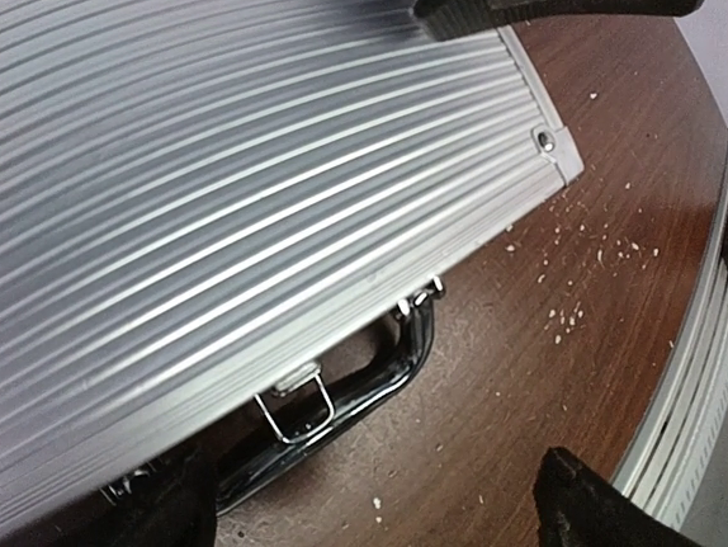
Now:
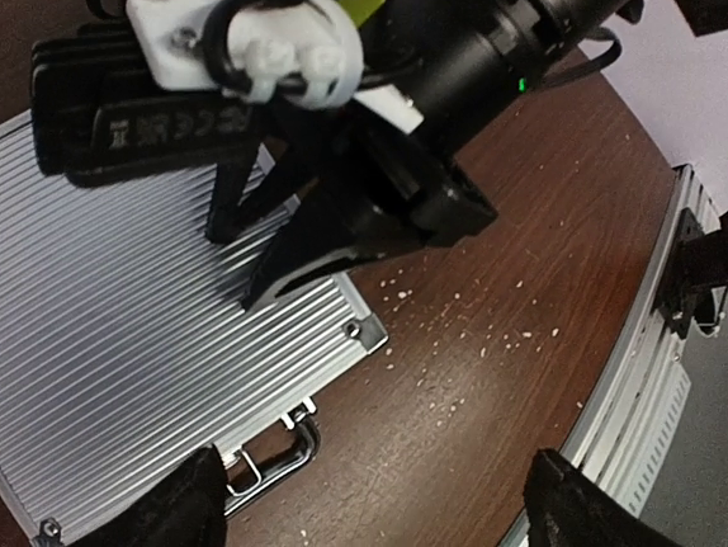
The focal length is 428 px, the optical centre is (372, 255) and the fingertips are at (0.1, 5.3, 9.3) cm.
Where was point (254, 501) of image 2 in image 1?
[314, 452]
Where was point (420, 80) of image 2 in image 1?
out of view
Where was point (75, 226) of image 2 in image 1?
out of view
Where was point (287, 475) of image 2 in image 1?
[369, 407]
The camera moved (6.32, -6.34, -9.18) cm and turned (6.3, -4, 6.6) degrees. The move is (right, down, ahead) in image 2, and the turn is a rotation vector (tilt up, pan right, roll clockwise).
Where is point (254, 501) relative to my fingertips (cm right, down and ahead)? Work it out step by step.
Match in image 1: (314, 452)
Lens distortion: too large to triangulate
Depth by eye ≈ 20.9 cm
Right of the camera ≈ -6.7 cm
Down from the camera ≈ 14.0 cm
Offset = (right, down, depth) - fingertips = (-6.7, 14.0, 20.9) - (0.1, 5.3, 9.3) = (-6.8, 8.7, 11.6) cm
Between the fingers? no
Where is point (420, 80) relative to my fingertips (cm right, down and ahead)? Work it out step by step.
Match in image 1: out of view, so can't triangulate
Depth by eye ≈ 11.8 cm
Right of the camera ≈ 1.4 cm
Down from the camera ≈ -5.1 cm
Offset = (right, down, depth) - fingertips = (1.4, -5.1, 11.8) - (0.1, 5.3, 9.3) = (1.3, -10.4, 2.5) cm
Between the fingers? no
